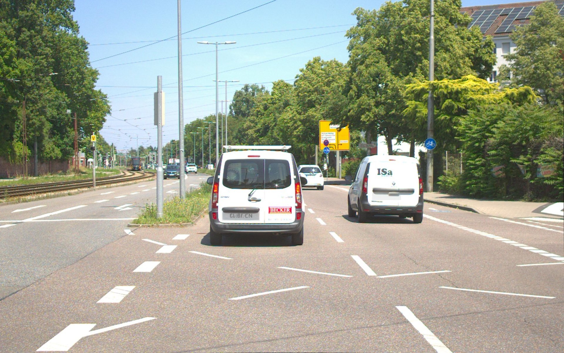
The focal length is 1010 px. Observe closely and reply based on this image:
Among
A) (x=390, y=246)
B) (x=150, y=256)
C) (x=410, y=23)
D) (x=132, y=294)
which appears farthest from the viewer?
(x=410, y=23)

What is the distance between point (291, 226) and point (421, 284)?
522 centimetres

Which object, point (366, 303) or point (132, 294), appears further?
point (132, 294)

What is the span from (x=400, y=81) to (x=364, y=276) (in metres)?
65.4

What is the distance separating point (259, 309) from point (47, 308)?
88.0 inches

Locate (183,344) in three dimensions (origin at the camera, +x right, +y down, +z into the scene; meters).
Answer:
(-0.80, 1.41, 8.32)

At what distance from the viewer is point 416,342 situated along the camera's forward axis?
854cm

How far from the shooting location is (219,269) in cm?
1439

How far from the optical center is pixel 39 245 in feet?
61.0

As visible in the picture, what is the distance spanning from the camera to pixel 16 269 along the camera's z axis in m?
14.4

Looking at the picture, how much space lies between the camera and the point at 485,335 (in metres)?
8.96

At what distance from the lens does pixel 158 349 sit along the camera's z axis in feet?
27.1

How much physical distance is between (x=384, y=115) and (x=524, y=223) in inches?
1975

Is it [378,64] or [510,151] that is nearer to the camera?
[510,151]

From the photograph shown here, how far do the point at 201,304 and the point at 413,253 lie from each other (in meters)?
7.08

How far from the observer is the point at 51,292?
1175 cm

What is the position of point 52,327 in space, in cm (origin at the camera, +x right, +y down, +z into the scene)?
(-211, 142, 931)

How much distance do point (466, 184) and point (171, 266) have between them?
31766 mm

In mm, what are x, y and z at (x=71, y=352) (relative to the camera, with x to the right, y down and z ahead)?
(-1674, 1431, 8069)

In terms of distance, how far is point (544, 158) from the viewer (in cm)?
3922

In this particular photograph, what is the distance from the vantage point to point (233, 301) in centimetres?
1117

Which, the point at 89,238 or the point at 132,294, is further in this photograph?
the point at 89,238

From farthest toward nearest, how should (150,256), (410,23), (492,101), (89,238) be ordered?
(410,23)
(492,101)
(89,238)
(150,256)
